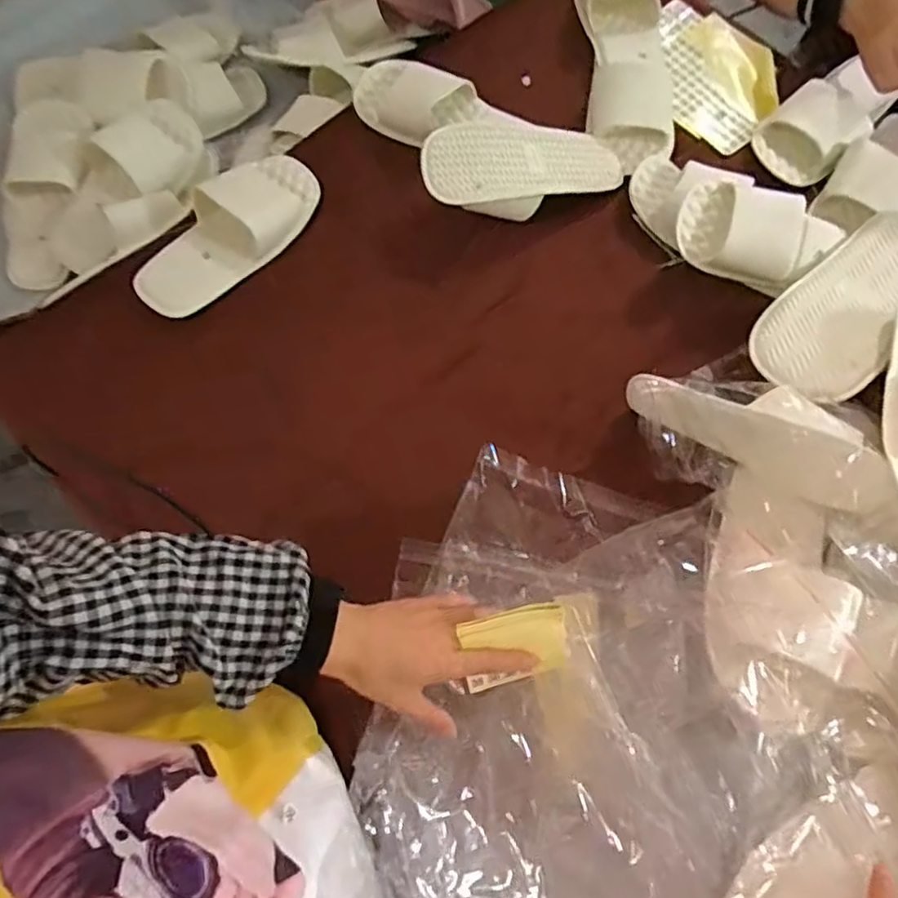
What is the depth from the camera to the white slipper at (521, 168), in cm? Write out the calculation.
Opposite edges: (420, 158), (622, 182)
True size across the line of sight ≈ 22.6 cm
Apparent size = sqrt((622 - 420)^2 + (182 - 158)^2) = 203 px
Focal length ≈ 630 px
Depth = focal length * true size / apparent size = 630 * 22.6 / 203 = 70.1 cm
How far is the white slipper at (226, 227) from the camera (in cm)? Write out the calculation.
Opposite edges: (137, 295), (310, 170)
True size across the line of sight ≈ 23.2 cm
Apparent size = sqrt((310 - 137)^2 + (295 - 170)^2) = 213 px
Depth = focal length * true size / apparent size = 630 * 23.2 / 213 = 68.6 cm
